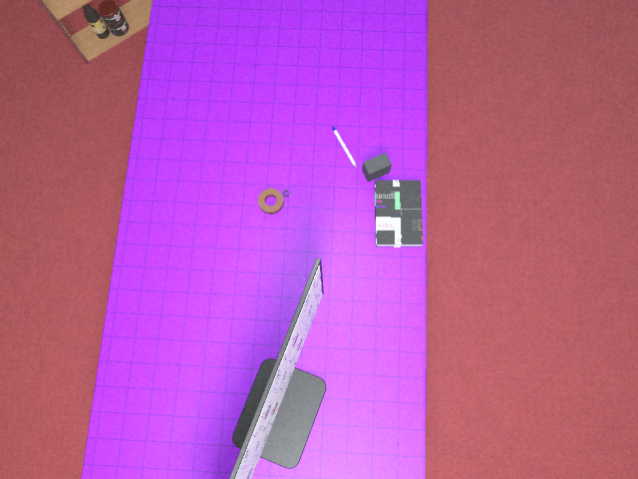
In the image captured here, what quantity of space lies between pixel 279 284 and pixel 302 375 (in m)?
0.232

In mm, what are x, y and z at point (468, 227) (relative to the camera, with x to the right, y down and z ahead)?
(625, -52, 2313)

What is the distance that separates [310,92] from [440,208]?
3.284 ft

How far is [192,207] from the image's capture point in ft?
4.790

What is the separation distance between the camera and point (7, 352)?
2221 millimetres

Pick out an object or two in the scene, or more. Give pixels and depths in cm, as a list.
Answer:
- monitor (295,400): 132.1 cm
- book (398,213): 141.7 cm
- box (376,167): 141.4 cm

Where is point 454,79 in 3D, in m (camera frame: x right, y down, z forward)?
(0.609, -0.721, 2.487)

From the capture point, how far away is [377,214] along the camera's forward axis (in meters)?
1.418

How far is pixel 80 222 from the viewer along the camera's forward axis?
7.722 feet

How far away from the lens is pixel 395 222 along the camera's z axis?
4.630 ft

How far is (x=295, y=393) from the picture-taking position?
1.325 m

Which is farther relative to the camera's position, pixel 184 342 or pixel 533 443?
pixel 533 443

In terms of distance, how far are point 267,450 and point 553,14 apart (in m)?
2.330

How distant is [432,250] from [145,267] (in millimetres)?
1264

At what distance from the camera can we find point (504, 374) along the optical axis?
2160 mm

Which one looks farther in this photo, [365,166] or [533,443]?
[533,443]

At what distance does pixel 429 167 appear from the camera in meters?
2.383

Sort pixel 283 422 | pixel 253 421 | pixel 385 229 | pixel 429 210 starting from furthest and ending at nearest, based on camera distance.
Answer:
pixel 429 210 > pixel 385 229 > pixel 283 422 > pixel 253 421
